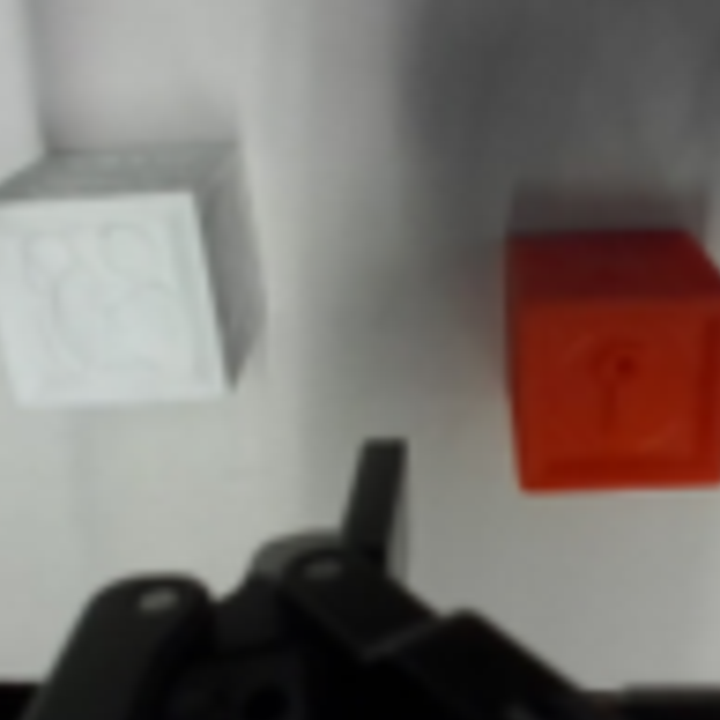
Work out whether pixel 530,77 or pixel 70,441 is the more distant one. Pixel 70,441 is further away.
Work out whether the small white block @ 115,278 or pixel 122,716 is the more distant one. The small white block @ 115,278 is the farther one.
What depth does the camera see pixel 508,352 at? 26.3 cm.
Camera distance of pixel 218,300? Roughly 24.0 cm from the viewpoint.
